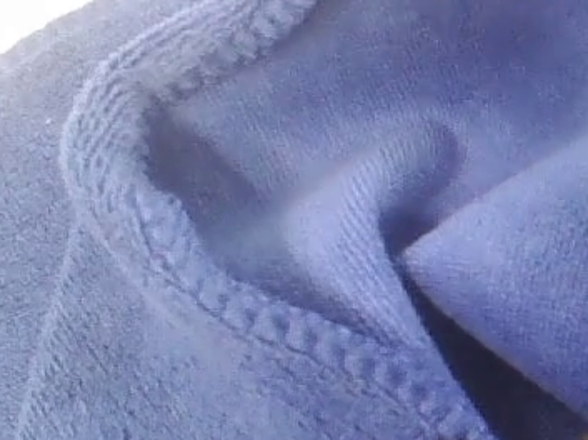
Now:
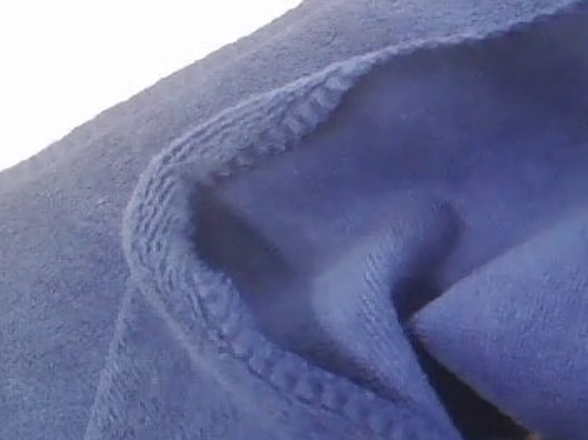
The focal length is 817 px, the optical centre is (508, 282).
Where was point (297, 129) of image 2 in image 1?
[268, 32]
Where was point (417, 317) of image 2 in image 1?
[409, 252]
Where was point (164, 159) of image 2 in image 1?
[111, 64]
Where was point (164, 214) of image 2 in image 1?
[108, 127]
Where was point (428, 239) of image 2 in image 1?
[422, 165]
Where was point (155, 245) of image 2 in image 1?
[95, 162]
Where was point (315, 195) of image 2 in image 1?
[291, 113]
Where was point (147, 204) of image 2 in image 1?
[88, 115]
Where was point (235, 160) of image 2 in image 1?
[198, 70]
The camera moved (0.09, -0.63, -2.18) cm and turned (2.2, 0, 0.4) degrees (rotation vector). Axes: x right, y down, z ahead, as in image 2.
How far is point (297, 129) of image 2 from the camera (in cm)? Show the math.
Same point in image 1: (268, 32)
Lens distortion: small
With the camera's turn undone = (268, 32) rotated by (-2.2, 0, -0.4) degrees = (269, 68)
Parallax in y = 68 - 129 = -61 px
Pixels from centre = 68 - 282 = -214 px
Depth = (focal length × move down - pixels from centre × move ahead) / parallax = (817 × (-0.63) - (-214) × (-2.18)) / (-61) = (-514.71 - 466.52) / (-61) = -981.23 / (-61) = 16.1 cm
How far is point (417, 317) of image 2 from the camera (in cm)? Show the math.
Same point in image 1: (409, 252)
Lens distortion: small
With the camera's turn undone = (409, 252) rotated by (-2.2, 0, -0.4) degrees = (409, 284)
Parallax in y = 284 - 317 = -33 px
Pixels from centre = 284 - 282 = 2 px
Depth = (focal length × move down - pixels from centre × move ahead) / parallax = (817 × (-0.63) - 2 × (-2.18)) / (-33) = (-514.71 - (-4.36)) / (-33) = -510.35 / (-33) = 15.5 cm
